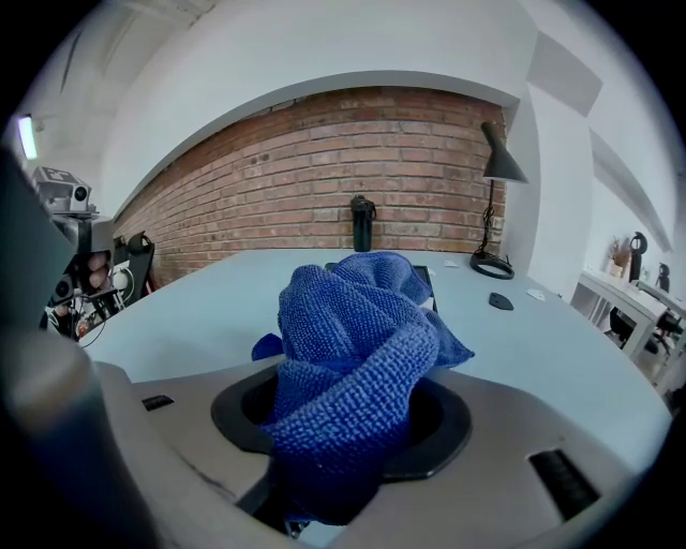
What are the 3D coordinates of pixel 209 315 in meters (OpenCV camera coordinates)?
(-0.276, 0.089, 0.275)

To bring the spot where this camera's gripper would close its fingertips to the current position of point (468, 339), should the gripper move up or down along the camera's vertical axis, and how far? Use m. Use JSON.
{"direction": "down", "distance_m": 0.046}

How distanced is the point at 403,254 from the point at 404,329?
1.838 ft

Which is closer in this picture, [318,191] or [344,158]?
[344,158]

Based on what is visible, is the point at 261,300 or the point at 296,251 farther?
the point at 296,251

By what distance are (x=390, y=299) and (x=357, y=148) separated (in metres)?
0.683

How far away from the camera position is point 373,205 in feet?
1.813

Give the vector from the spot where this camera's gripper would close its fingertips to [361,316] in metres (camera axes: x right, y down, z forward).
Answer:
(0.017, -0.031, -0.027)

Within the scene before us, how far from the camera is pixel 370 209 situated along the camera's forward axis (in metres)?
0.551

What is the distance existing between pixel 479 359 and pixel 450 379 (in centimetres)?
17.2

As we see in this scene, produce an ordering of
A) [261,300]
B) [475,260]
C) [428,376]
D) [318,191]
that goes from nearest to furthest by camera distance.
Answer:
[428,376] < [261,300] < [475,260] < [318,191]

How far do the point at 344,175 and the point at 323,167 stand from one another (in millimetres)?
98

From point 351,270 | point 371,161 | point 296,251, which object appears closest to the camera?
point 351,270

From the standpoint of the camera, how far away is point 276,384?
0.073 metres

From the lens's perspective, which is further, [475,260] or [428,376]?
[475,260]

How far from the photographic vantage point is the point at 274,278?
0.436 meters

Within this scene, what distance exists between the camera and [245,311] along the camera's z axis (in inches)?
11.50

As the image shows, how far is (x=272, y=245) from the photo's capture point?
0.776 m

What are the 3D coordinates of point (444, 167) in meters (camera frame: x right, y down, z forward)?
(0.394, -0.407, 0.500)

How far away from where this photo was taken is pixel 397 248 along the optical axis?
25.84 inches

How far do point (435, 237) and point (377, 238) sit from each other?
24.3cm

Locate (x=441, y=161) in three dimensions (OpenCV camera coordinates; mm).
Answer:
(381, -431, 495)

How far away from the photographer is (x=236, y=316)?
0.276 meters

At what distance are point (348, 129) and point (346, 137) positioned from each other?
0.038 meters

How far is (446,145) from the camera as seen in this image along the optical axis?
0.464 metres

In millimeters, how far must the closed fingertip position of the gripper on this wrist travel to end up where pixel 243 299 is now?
317

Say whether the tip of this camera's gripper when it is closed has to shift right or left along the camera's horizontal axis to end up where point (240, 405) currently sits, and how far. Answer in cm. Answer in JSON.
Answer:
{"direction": "left", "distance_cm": 3.4}
